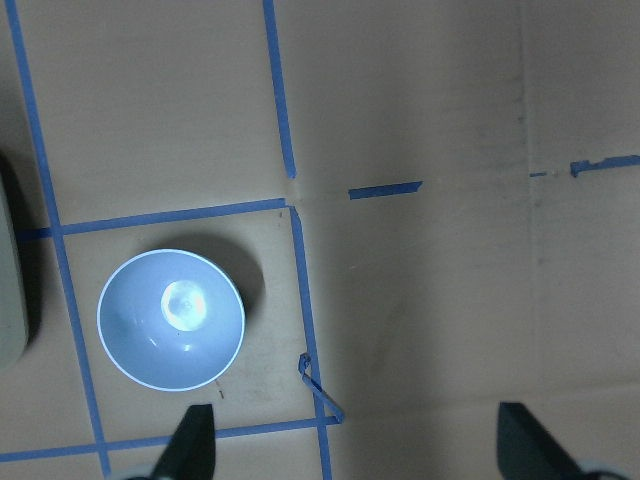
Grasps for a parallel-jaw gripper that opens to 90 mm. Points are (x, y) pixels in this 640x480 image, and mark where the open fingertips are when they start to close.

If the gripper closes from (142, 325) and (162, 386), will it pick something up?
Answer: No

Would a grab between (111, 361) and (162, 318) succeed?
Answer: Yes

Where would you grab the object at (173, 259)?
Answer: [[198, 306], [242, 263]]

